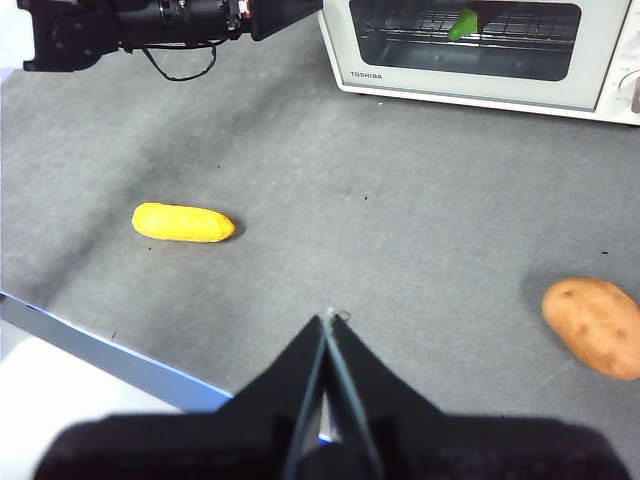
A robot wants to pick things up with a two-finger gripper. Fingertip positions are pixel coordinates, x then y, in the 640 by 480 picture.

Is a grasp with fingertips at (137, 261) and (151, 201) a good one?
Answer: No

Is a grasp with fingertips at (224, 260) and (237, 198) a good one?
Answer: No

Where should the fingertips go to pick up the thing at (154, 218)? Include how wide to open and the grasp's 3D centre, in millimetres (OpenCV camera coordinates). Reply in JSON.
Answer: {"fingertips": [[173, 255], [199, 205]], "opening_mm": 73, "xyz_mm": [-175, -11, 558]}

